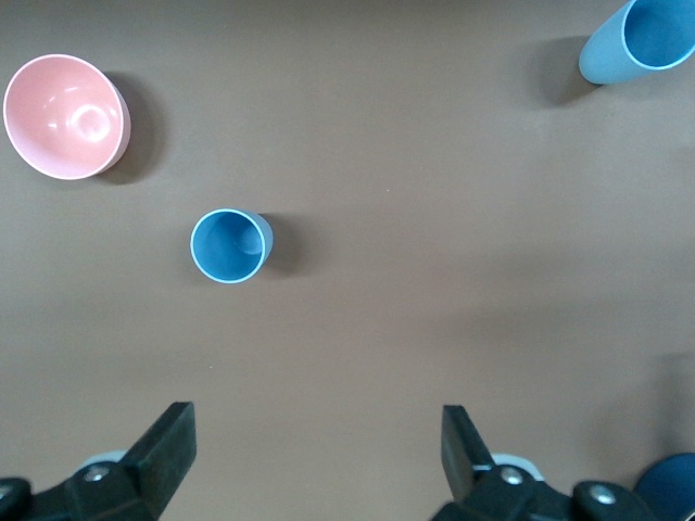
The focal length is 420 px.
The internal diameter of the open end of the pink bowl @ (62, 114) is 12.9 cm.
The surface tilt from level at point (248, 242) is 8 degrees.
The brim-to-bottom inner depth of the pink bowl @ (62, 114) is 4.5 cm.
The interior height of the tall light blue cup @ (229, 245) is 10.4 cm.
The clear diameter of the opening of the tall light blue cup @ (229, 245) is 7.2 cm.
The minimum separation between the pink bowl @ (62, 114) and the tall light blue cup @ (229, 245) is 12.5 cm.
